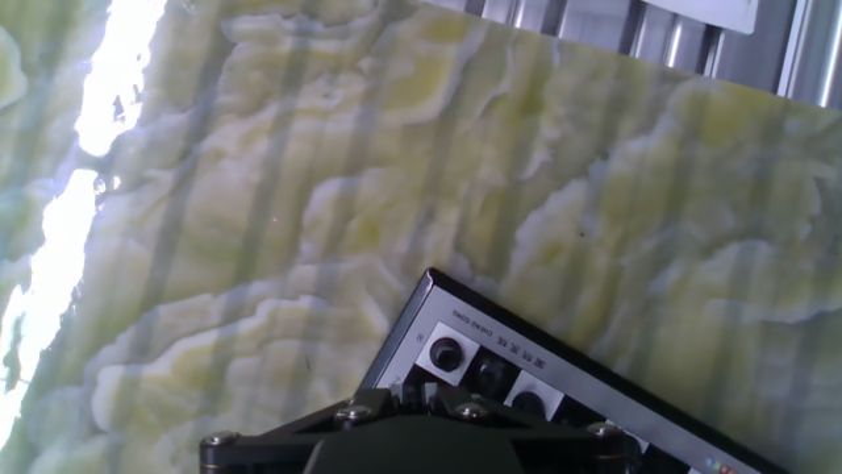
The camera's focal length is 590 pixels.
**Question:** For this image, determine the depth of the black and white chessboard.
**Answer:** approximately 27.6 cm

